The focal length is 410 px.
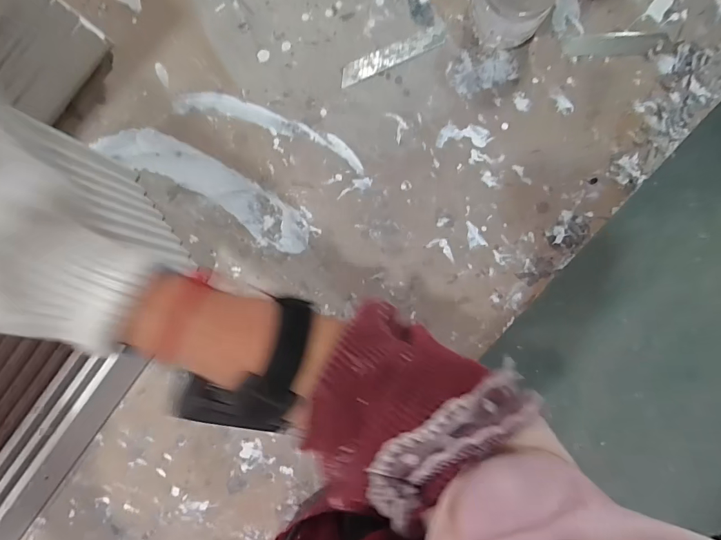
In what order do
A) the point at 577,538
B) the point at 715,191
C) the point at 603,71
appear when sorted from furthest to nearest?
1. the point at 715,191
2. the point at 603,71
3. the point at 577,538

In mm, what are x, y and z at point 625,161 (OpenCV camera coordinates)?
(234, -96, 363)

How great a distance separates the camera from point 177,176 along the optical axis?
365mm

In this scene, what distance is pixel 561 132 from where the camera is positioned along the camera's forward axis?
1.200 feet

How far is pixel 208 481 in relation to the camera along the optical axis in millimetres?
370

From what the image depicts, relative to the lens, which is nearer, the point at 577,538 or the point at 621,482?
the point at 577,538

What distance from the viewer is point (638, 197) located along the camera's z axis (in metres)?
1.298

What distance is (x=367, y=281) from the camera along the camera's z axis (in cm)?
36.6

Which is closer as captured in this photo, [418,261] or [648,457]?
[418,261]

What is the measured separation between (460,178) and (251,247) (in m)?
0.195

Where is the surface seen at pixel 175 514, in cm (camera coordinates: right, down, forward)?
(-16.9, 22.3, 37.3)

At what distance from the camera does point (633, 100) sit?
364 mm

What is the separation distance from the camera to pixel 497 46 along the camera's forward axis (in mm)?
361

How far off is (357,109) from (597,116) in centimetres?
21.2

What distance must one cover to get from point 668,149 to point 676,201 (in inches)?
42.63

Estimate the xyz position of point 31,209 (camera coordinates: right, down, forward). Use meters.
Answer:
(-0.126, -0.023, 0.159)

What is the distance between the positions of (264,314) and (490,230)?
0.235 meters

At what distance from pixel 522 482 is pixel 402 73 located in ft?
1.065

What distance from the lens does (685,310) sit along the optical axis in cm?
124.8

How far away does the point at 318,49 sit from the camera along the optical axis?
1.189ft

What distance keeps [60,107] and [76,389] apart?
0.238 m

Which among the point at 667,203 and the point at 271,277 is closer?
the point at 271,277

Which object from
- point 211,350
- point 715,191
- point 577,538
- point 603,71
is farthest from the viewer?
point 715,191
